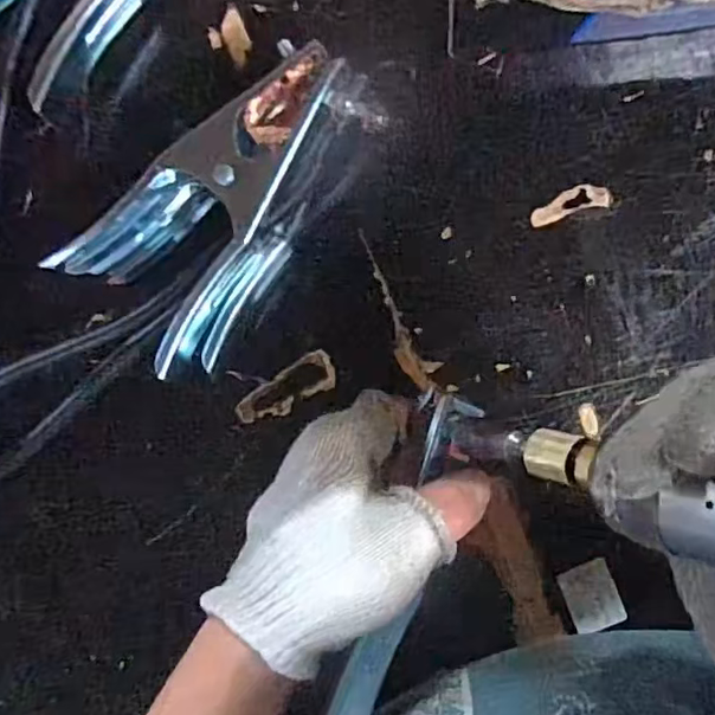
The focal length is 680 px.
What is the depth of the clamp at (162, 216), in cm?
33.7
